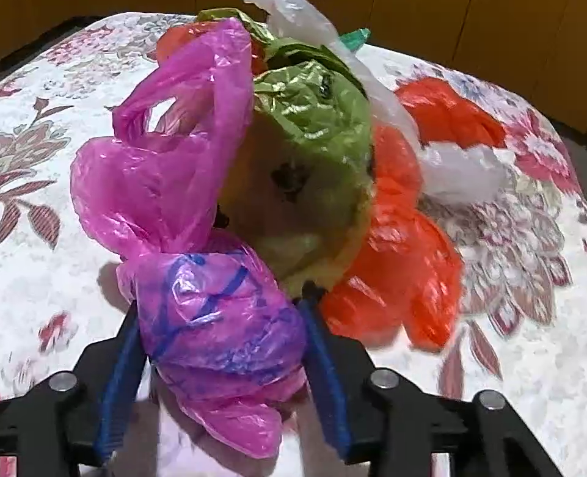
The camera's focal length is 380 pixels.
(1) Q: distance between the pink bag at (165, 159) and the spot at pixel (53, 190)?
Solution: 116 mm.
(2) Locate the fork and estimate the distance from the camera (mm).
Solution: Not in the image.
